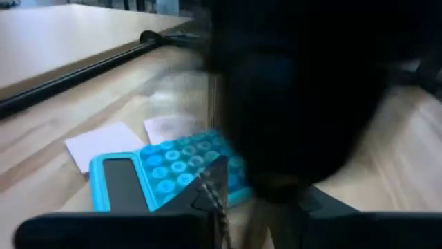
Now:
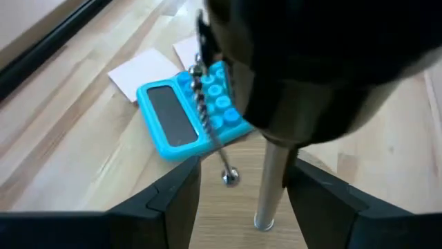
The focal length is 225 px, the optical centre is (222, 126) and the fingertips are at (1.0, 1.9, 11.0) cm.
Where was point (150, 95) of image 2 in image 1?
[106, 166]
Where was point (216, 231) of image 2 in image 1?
out of view
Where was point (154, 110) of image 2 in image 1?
[105, 181]
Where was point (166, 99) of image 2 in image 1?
[122, 172]
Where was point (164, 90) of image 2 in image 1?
[123, 163]
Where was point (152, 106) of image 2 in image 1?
[104, 177]
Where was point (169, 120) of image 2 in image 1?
[120, 193]
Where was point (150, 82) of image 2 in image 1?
[110, 153]
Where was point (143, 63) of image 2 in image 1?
[107, 135]
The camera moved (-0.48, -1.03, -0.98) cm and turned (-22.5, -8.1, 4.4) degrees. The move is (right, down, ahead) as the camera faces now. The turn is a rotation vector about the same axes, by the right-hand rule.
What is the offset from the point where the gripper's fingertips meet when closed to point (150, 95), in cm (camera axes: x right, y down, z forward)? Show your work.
Same point in image 1: (106, 166)
Lens distortion: small, but the shift is too small to rely on once the turn is undone
Estimated depth ≈ 25.1 cm
Right of the camera = (x - centre x) · depth / focal length = (150 - 222) · 25.1 / 225 = -8.0 cm
Down from the camera = (y - centre y) · depth / focal length = (95 - 126) · 25.1 / 225 = -3.5 cm
From the fingertips = (right, down, depth) - fingertips = (-8.0, -3.5, 25.1) - (1.0, 1.9, 11.0) = (-9.0, -5.4, 14.1) cm
Between the fingers? no
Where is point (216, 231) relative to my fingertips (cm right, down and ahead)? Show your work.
Same point in image 1: out of view, so can't triangulate
Estimated depth ≈ 19.4 cm
Right of the camera = (x - centre x) · depth / focal length = (216 - 222) · 19.4 / 225 = -0.5 cm
Down from the camera = (y - centre y) · depth / focal length = (231 - 126) · 19.4 / 225 = 9.1 cm
From the fingertips = (right, down, depth) - fingertips = (-0.5, 9.1, 19.4) - (1.0, 1.9, 11.0) = (-1.5, 7.2, 8.4) cm
Between the fingers? no
